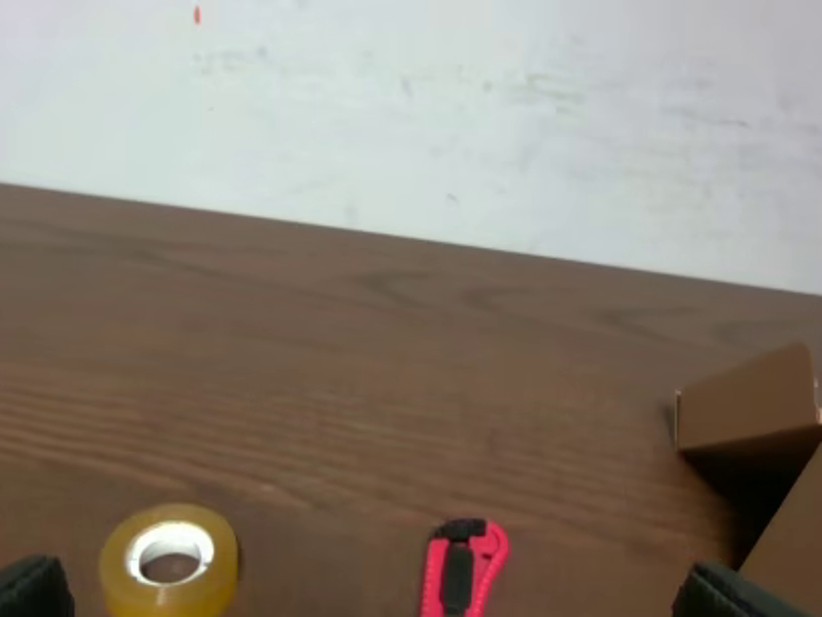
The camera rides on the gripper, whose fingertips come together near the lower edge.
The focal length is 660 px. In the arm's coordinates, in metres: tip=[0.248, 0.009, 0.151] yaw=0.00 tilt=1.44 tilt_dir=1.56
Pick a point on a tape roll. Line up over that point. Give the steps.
Tape roll: at (158, 607)
Spot straight below the gripper: below the picture
Gap right in the picture ≈ -0.067 m
Gap up in the picture ≈ 0.101 m
Picture right, in the arm's axes = (cos(yaw), sin(yaw)) = (cos(0.00), sin(0.00)) = (1.000, 0.000)
Picture up, in the arm's axes = (-sin(yaw), cos(yaw)) = (0.000, 1.000)
Move = gap right × picture right + gap up × picture up = -0.067 × (1.000, 0.000) + 0.101 × (0.000, 1.000) = (-0.067, 0.101) m
Target = tip + move = (0.248, 0.009) + (-0.067, 0.101) = (0.181, 0.110) m
Length of the move = √((-0.067)² + 0.101²) = 0.121 m
Lined up before moving (within 0.02 m)? 0.121 ≥ 0.02, so no
